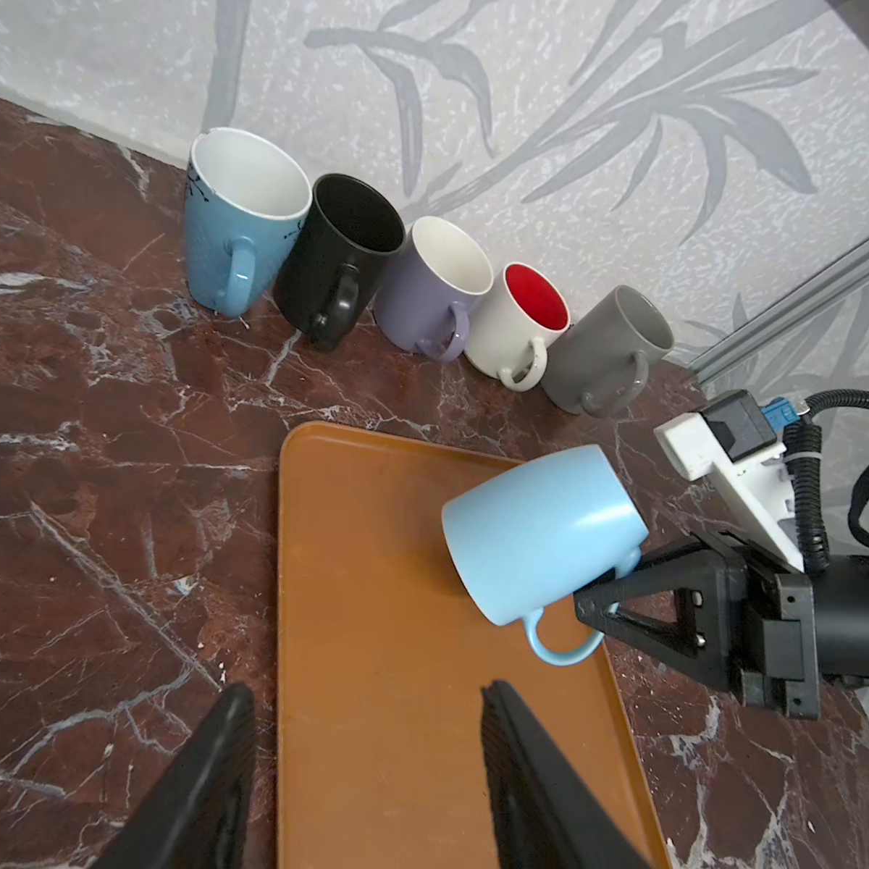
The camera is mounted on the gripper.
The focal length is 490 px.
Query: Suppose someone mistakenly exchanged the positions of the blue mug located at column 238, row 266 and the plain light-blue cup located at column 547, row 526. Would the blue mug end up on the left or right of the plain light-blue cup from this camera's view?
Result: right
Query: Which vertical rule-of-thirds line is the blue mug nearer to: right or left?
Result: left
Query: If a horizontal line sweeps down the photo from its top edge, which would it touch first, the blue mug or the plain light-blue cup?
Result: the blue mug
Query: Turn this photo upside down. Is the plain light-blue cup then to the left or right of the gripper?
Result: left
